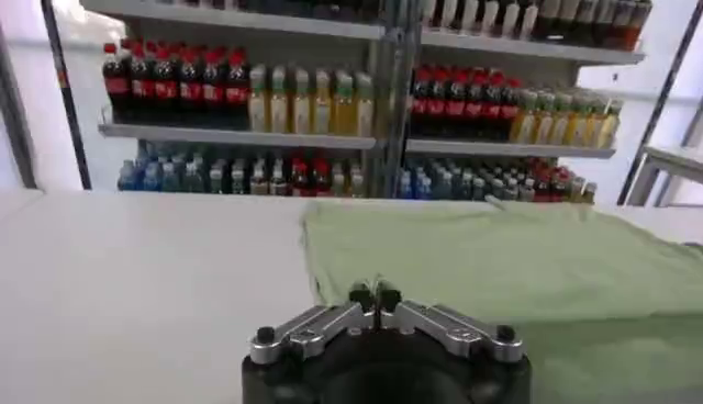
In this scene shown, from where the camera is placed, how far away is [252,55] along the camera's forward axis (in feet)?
4.605

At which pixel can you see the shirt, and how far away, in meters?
(527,275), 0.432 meters

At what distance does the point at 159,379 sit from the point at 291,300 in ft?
0.417

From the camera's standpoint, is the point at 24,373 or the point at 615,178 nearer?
the point at 24,373

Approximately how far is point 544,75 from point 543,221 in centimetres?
136.3

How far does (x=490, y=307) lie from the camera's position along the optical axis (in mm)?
367

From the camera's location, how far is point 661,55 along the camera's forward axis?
6.598 feet

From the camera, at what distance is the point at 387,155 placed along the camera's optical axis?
3.990 ft

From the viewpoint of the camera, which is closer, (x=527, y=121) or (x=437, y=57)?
(x=527, y=121)

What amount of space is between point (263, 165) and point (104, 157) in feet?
2.469

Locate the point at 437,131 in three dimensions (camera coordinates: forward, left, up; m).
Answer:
(1.338, -0.314, 0.279)

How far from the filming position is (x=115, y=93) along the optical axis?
1116mm

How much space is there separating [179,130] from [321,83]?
18.95 inches

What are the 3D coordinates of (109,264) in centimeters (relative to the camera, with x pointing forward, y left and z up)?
(37.9, 25.6, -6.0)

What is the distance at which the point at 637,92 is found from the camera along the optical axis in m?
2.084

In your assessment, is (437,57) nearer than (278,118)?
No

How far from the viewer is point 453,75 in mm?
1306

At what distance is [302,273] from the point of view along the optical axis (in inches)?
15.55
